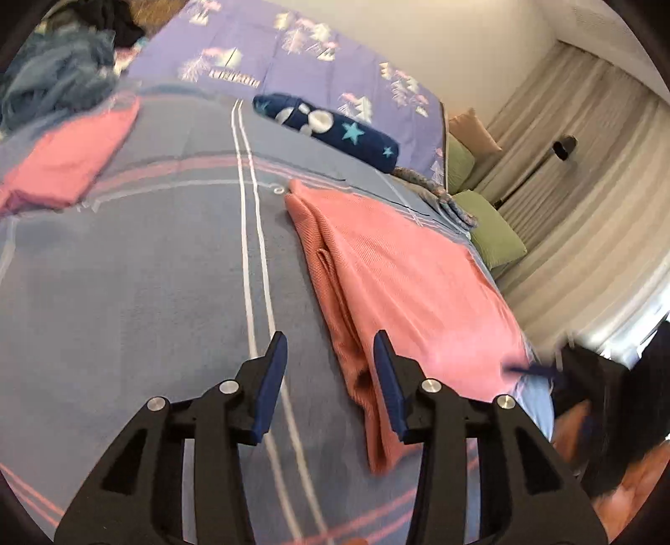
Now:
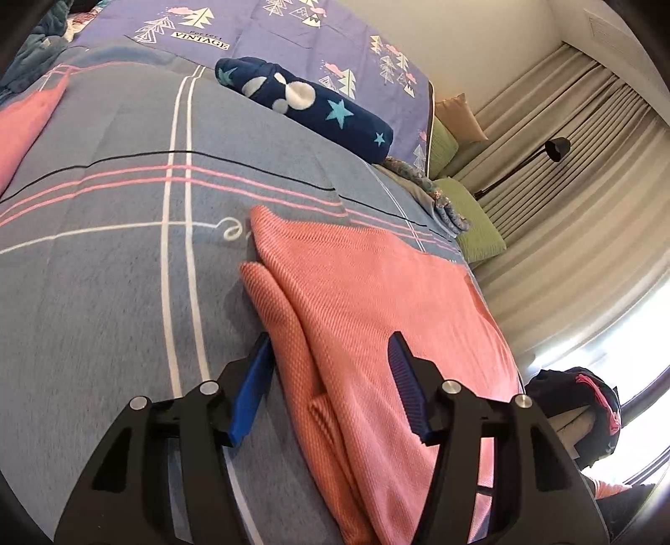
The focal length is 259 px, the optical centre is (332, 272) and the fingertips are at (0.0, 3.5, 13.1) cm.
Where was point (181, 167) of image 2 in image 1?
[246, 160]
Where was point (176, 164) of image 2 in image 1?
[242, 158]
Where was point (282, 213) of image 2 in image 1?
[309, 186]
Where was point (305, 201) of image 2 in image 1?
[325, 184]
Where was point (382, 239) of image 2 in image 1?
[377, 205]
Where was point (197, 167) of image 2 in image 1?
[256, 161]
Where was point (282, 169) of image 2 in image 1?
[309, 167]
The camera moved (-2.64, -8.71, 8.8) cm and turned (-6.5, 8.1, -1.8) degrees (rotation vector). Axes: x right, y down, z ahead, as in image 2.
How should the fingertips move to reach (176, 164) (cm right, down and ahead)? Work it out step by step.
In image 1: (242, 158)
Lens distortion: significant, but it mostly cancels in the depth
Corrected for the turn = (242, 158) rotated by (6.5, -8.1, 1.8) degrees = (196, 108)
Shift in y = 108 − 164 = -56 px
Pixels from centre = 108 − 272 = -164 px
Depth = (focal length × move down − pixels from centre × move ahead) ÷ shift = (259 × (-8.71) − (-164) × 8.8) ÷ (-56) = (-2255.89 − (-1443.2)) ÷ (-56) = -812.69 ÷ (-56) = 14.5 cm
Right of the camera ≈ -10.9 cm
Down from the camera ≈ -7.5 cm
From the fingertips = (right, down, depth) − fingertips = (-10.9, -7.5, 14.5) − (0.0, 3.5, 13.1) = (-10.9, -11.0, 1.4) cm
Would closing now pinch that exact spot? no
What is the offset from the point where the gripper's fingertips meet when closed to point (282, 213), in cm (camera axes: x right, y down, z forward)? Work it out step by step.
In image 1: (309, 186)
Lens distortion: small
Corrected for the turn = (309, 186) rotated by (6.5, -8.1, 1.8) degrees = (273, 148)
Shift in y = 148 − 213 = -65 px
Pixels from centre = 148 − 272 = -124 px
Depth = (focal length × move down − pixels from centre × move ahead) ÷ shift = (259 × (-8.71) − (-124) × 8.8) ÷ (-65) = (-2255.89 − (-1091.2)) ÷ (-65) = -1164.69 ÷ (-65) = 17.9 cm
Right of the camera ≈ -3.6 cm
Down from the camera ≈ -4.2 cm
From the fingertips = (right, down, depth) − fingertips = (-3.6, -4.2, 17.9) − (0.0, 3.5, 13.1) = (-3.6, -7.7, 4.8) cm
Would closing now pinch that exact spot? no
